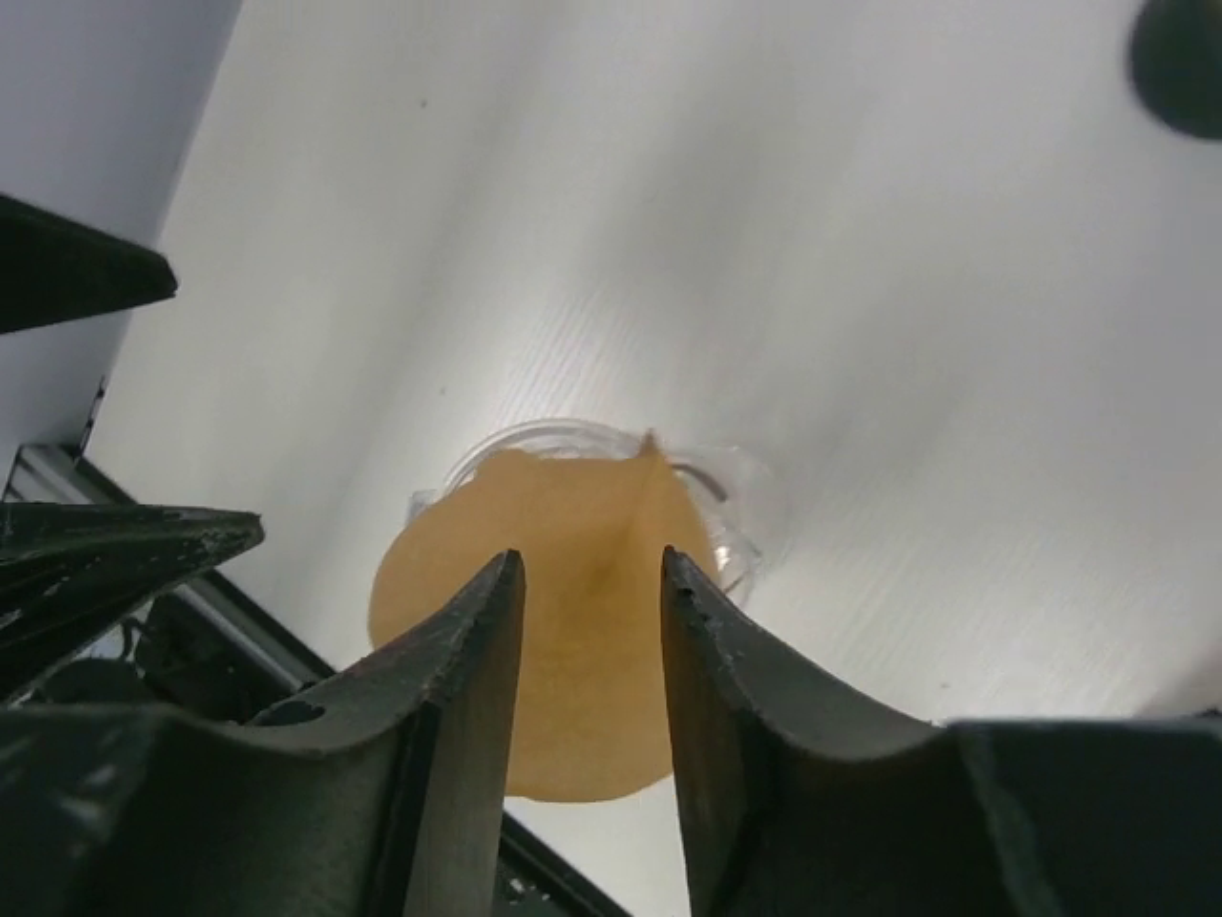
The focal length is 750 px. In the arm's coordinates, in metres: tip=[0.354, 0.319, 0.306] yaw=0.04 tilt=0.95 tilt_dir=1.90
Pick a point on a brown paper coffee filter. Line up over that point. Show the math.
Brown paper coffee filter: at (592, 524)
Spot straight below the gripper: (654, 549)
Offset right in the picture: about -0.016 m
Offset up in the picture: about 0.006 m
Picture right, in the arm's axes = (cos(yaw), sin(yaw)) = (cos(0.04), sin(0.04)) = (0.999, 0.040)
Picture up, in the arm's axes = (-sin(yaw), cos(yaw)) = (-0.040, 0.999)
Move = offset right * picture right + offset up * picture up = -0.016 * (0.999, 0.040) + 0.006 * (-0.040, 0.999) = (-0.016, 0.005) m
Target = tip + move = (0.354, 0.319) + (-0.016, 0.005) = (0.338, 0.324) m
Distance to move = sqrt((-0.016)^2 + 0.005^2) = 0.017 m
Lined up before moving (within 0.02 m)? 0.017 < 0.02, so yes
